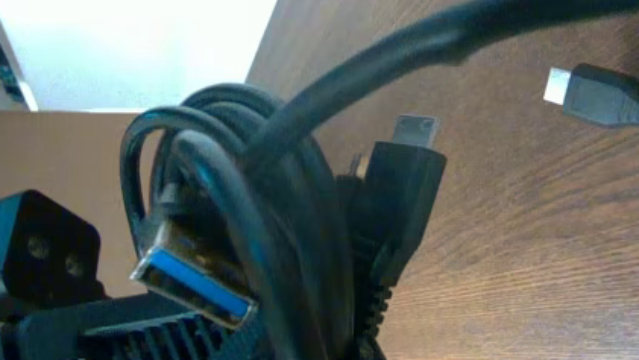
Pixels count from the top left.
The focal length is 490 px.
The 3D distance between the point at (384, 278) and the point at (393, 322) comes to 306 mm.
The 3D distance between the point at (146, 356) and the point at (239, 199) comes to 93 mm.
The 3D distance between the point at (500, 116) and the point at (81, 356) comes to 237 mm.
